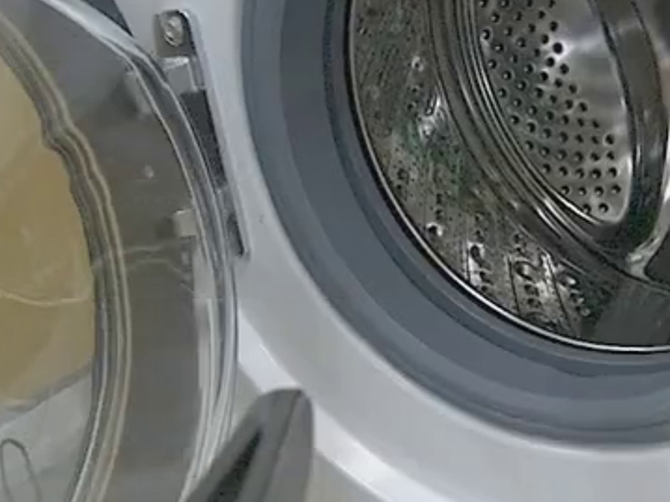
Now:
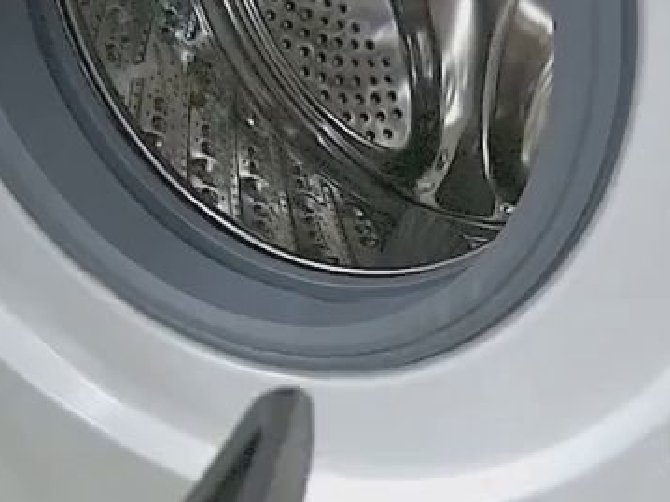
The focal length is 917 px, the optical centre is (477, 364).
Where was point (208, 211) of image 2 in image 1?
[455, 278]
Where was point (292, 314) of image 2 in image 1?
[540, 384]
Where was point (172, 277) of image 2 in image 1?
[434, 343]
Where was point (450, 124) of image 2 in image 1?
[667, 201]
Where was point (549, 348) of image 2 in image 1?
out of view
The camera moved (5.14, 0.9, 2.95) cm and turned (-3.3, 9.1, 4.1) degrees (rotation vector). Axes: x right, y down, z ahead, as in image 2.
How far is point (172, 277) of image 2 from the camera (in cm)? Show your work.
Match in image 1: (434, 343)
Lens distortion: small
With the camera's turn undone = (434, 343) rotated by (3.3, -9.1, -4.1) degrees = (282, 297)
Disparity in x = 282 - 172 = 110 px
Pixels from centre = 282 - 477 = -195 px
Depth = (focal length * move right - pixels from centre * move ahead) / disparity = (917 * 5.14 - (-195) * 2.95) / 110 = (4713.38 - (-575.25)) / 110 = 5288.63 / 110 = 48.1 cm
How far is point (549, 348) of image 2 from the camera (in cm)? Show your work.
Match in image 1: out of view, so can't triangulate
Depth ≈ 41.2 cm
